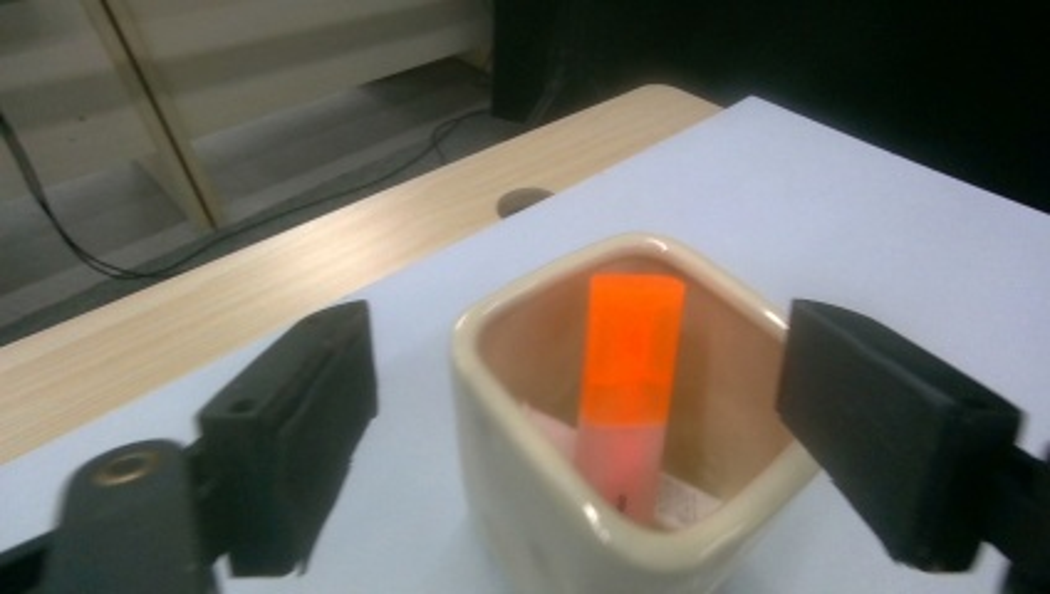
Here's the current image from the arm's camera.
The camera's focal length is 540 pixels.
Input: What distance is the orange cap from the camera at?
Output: Roughly 5.4 inches.
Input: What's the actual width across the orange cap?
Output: Close to 0.9 inches.
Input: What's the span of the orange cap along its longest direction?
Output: close to 1.6 inches
